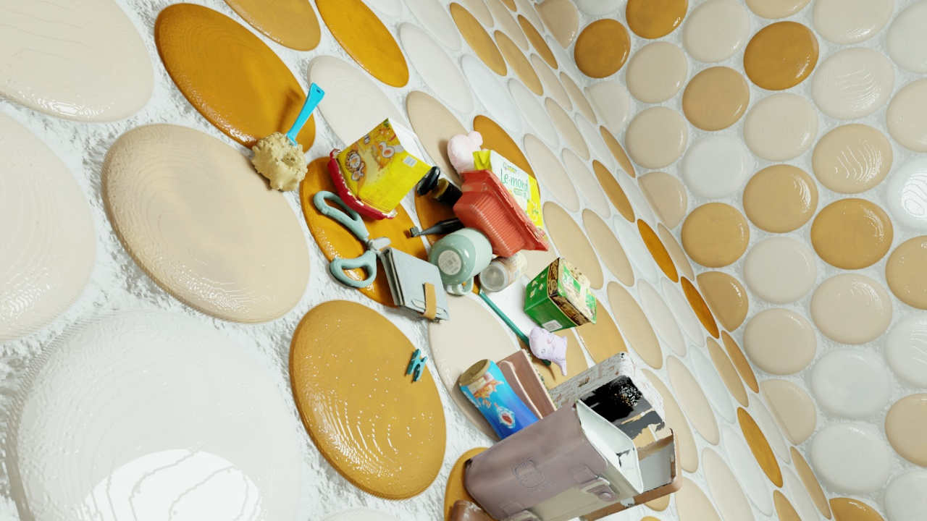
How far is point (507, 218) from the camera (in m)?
1.157
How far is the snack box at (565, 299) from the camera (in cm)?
130.0
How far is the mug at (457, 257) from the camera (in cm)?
113.2
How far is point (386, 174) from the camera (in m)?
0.960
